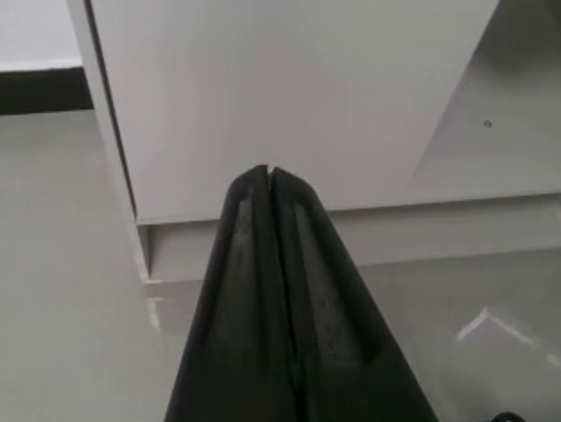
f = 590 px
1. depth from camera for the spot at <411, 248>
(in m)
0.610 m.
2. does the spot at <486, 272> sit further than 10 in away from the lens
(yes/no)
Yes.
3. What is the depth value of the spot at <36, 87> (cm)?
62.8 cm.
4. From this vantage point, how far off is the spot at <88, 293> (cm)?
55.9 cm.
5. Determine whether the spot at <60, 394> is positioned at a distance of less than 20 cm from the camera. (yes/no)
No.
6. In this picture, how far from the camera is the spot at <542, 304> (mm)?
611 mm.
